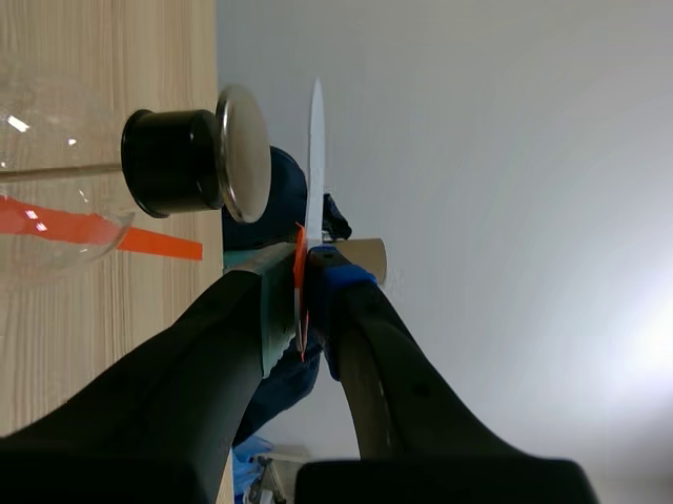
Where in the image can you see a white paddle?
(315, 158)

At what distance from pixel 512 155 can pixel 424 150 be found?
22.4 cm

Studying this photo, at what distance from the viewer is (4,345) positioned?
212 millimetres

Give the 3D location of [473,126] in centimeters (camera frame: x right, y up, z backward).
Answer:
(31.9, 30.2, -100.1)

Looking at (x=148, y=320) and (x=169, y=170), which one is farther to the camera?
(x=148, y=320)

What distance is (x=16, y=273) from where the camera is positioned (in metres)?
0.222

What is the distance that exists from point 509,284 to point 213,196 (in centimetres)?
127.1

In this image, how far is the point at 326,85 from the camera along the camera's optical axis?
0.964m

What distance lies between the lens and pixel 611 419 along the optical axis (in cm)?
173.3

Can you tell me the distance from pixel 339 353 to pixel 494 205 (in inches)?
43.61

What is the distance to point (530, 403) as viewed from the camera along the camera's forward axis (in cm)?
169.0

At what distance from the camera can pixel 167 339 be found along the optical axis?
75 millimetres

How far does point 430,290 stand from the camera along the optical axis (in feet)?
4.294

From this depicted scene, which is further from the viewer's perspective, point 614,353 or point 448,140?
point 614,353

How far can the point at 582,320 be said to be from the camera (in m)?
1.363

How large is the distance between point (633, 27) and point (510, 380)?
1227 millimetres

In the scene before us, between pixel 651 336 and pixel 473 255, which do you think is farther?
pixel 651 336

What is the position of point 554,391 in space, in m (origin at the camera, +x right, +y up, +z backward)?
(0.845, -0.566, -1.626)
